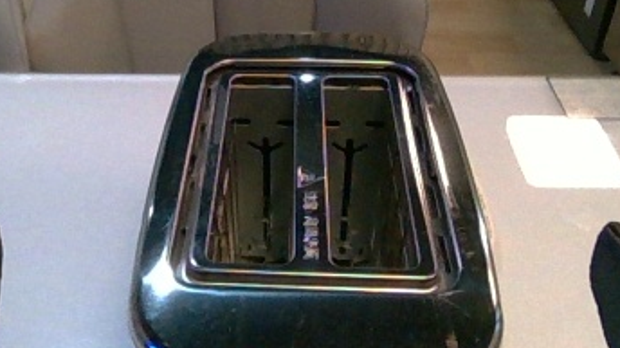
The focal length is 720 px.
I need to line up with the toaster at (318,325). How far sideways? 2.3 centimeters to the right
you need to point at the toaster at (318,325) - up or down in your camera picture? Down
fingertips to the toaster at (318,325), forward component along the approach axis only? 11.5 centimeters
